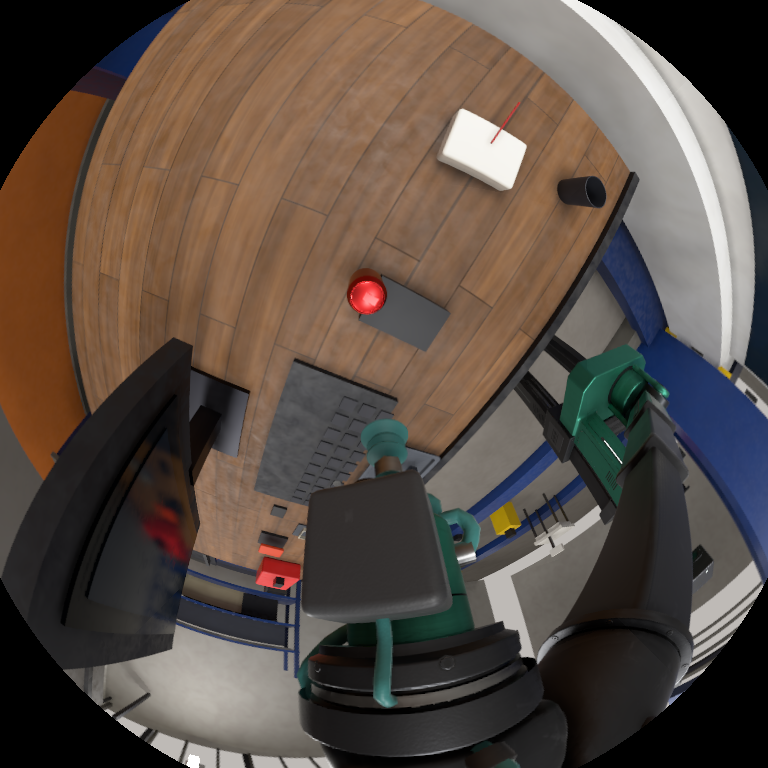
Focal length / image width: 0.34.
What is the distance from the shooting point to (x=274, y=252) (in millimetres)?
431

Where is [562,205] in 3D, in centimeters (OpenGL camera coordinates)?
(41.1, 41.1, -39.5)

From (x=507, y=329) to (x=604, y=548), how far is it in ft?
1.763

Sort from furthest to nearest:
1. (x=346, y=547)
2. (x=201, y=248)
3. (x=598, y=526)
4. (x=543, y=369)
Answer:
1. (x=598, y=526)
2. (x=543, y=369)
3. (x=201, y=248)
4. (x=346, y=547)

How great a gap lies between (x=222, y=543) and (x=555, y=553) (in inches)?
142.94

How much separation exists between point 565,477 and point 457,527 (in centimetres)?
170.5

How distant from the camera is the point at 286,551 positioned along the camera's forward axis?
1.204 meters

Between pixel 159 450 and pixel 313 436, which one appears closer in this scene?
pixel 159 450

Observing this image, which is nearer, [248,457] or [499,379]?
[499,379]

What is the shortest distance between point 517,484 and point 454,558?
3.006 m

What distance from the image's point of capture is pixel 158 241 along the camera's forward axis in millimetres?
360

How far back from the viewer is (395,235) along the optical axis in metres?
0.439

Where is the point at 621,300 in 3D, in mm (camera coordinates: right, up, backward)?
(1737, 611, -1260)

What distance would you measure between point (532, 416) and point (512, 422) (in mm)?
215

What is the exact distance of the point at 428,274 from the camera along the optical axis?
1.598ft

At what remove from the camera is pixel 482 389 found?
0.662m

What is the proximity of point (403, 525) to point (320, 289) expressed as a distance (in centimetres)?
50.5

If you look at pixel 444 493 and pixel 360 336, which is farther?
pixel 444 493

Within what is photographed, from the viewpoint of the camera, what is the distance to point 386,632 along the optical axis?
0.038 metres

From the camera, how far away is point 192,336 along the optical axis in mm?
500

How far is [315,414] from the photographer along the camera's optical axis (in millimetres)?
635

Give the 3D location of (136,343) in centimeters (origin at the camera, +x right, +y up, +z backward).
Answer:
(-68.4, 11.2, -47.8)

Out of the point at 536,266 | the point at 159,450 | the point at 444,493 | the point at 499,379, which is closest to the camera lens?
the point at 159,450
